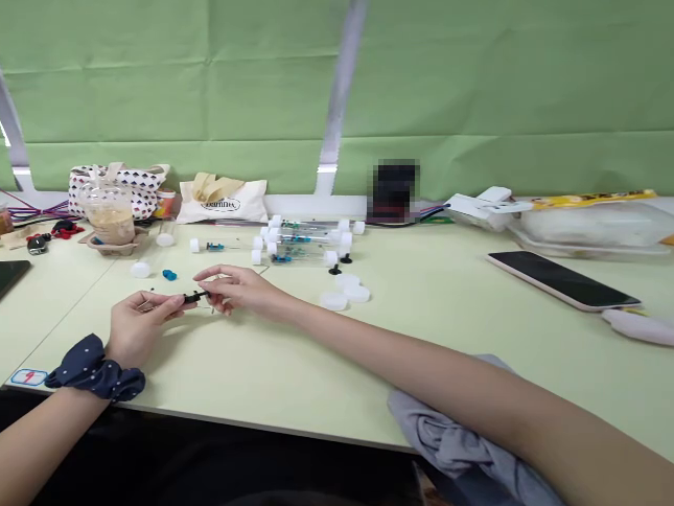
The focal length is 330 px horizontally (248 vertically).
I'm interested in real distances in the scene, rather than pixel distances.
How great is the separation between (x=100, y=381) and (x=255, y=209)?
1.803ft

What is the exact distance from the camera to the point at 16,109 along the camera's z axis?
0.533 meters

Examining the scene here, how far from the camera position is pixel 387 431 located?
349 millimetres

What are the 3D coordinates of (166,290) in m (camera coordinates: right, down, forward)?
(-0.259, 0.083, 0.483)

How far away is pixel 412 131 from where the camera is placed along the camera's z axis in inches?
29.14

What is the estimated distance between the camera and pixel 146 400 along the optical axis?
12.01 inches

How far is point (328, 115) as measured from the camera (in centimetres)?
70.2

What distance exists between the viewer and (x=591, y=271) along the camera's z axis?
76.6 centimetres

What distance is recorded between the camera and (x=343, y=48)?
2.086ft

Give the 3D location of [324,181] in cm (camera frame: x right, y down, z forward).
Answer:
(-2.8, -20.8, 77.6)

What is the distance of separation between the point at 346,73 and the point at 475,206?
405 millimetres

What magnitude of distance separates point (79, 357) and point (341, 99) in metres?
0.739

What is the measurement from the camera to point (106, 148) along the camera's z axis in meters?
0.621

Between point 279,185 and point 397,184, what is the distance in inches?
9.20

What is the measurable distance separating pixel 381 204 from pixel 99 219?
1.874ft

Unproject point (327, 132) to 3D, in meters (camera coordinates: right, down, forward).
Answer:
(-0.021, -0.326, 0.723)

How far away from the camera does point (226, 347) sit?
1.259ft

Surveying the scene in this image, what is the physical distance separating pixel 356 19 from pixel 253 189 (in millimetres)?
414

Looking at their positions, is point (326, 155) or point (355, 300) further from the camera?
point (326, 155)
